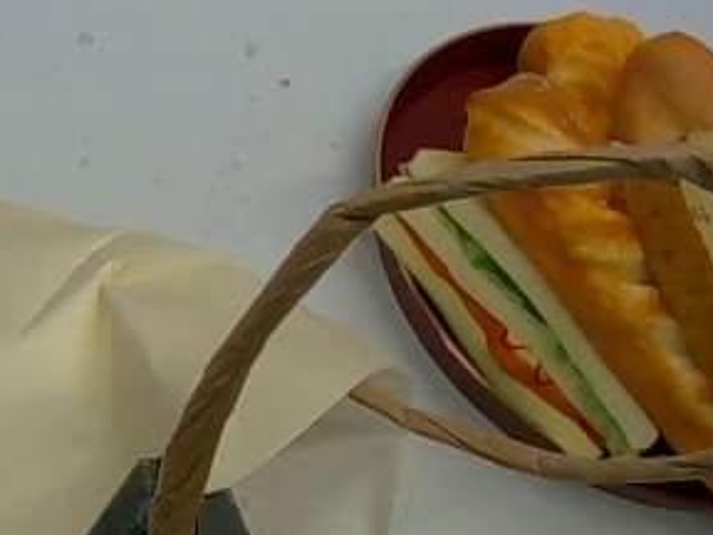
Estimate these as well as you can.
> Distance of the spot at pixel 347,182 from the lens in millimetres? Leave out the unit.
502
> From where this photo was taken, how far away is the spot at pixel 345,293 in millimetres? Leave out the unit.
461
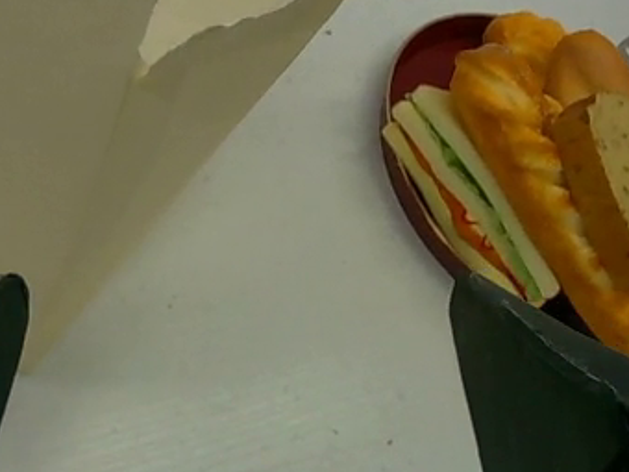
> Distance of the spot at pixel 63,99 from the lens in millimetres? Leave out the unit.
192
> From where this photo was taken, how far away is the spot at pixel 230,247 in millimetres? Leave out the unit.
437
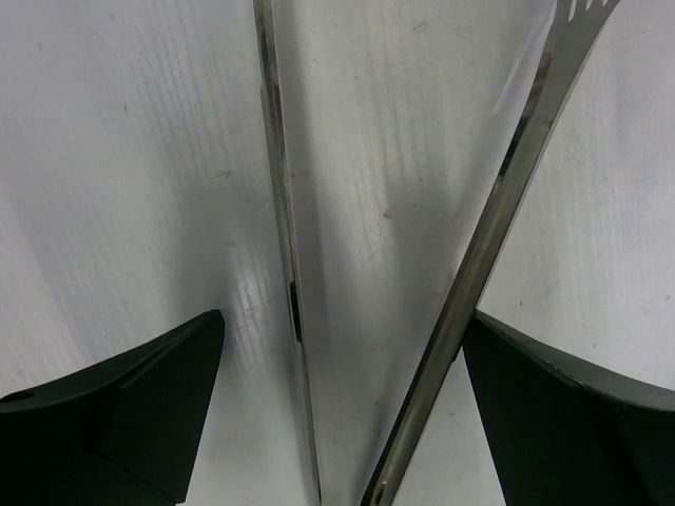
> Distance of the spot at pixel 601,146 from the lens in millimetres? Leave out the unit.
146
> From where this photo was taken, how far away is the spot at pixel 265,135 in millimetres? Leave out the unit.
136
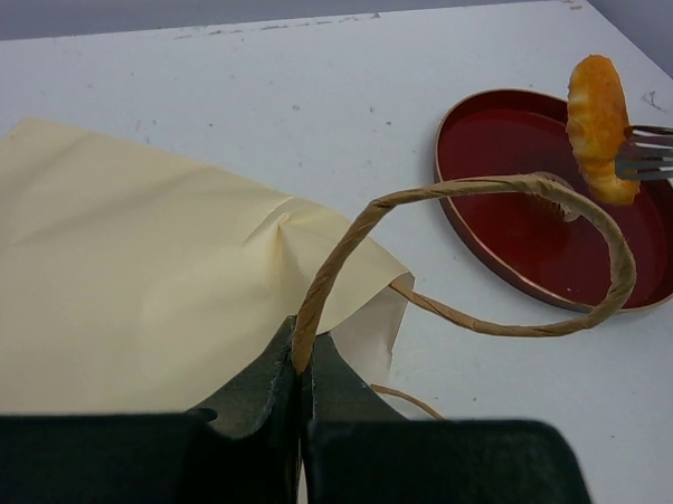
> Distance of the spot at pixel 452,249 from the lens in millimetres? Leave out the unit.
431
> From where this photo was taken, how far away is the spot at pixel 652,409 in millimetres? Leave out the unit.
383
